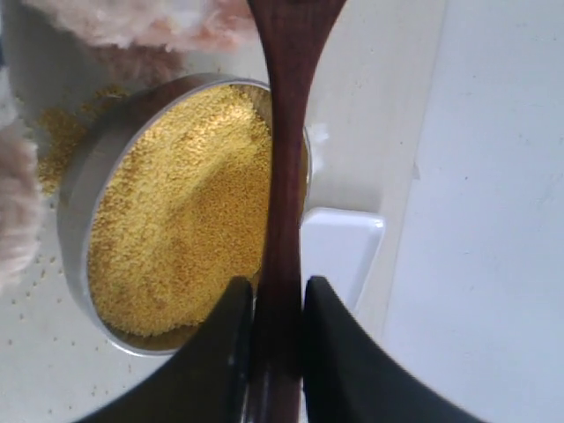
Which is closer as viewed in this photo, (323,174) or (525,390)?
(323,174)

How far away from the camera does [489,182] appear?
0.500 meters

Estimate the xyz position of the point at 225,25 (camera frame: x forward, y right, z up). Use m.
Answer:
(0.135, -0.017, 0.052)

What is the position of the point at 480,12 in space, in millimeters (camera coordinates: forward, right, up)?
(449, 205, 184)

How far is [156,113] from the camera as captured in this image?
163 mm

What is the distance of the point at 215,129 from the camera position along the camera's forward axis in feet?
0.697

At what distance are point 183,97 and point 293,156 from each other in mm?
82

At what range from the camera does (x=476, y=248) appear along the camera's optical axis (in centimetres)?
53.8

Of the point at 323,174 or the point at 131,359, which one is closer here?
the point at 131,359

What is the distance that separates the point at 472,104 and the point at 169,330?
1.343ft

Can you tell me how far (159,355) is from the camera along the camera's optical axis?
0.208 meters

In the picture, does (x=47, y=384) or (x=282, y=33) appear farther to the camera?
(x=47, y=384)

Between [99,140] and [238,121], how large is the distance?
7.4 centimetres

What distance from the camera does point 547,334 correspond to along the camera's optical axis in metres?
0.511

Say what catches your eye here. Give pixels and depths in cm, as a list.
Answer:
- wooden spoon (284, 175): 10.3 cm
- table (35, 352): 23.3 cm
- metal bowl (75, 203): 16.5 cm

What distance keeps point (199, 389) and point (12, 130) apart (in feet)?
0.295

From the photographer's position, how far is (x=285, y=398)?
9.7 cm

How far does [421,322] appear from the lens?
24.97 inches
